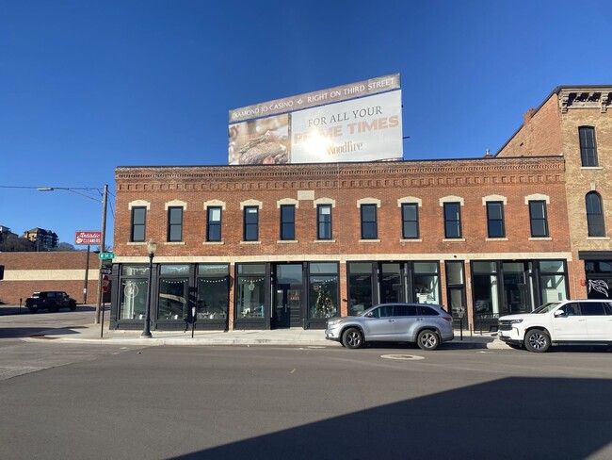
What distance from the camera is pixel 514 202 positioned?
2305 cm

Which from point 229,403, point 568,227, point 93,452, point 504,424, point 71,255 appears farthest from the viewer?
point 71,255

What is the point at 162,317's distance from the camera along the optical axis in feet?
76.9

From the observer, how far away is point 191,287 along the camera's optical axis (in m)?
23.1

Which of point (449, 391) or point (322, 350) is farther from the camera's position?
point (322, 350)

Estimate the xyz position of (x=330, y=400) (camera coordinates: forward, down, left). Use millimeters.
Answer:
(7832, 2958, -434)

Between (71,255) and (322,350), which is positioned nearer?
(322,350)

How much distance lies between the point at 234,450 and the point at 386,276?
729 inches

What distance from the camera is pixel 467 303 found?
74.0 feet

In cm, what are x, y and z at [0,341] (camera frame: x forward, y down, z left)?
(1870, 464, 1270)

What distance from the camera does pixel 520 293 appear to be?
898 inches

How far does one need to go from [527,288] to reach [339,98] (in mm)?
14744

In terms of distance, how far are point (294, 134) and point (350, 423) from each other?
2225 centimetres

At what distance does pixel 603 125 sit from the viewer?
23000mm

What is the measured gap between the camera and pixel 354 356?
13836 millimetres

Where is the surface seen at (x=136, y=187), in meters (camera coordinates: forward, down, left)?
(24.06, -2.29, 9.04)

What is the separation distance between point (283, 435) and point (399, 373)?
17.8 feet

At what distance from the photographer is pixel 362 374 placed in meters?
10.4

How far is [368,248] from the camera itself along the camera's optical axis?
76.0 feet

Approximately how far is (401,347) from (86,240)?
27.1 metres

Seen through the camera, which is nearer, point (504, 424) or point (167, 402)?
point (504, 424)

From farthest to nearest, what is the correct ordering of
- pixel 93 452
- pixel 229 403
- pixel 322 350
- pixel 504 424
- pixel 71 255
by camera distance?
pixel 71 255 > pixel 322 350 > pixel 229 403 > pixel 504 424 > pixel 93 452

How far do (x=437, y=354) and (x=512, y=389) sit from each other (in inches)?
231
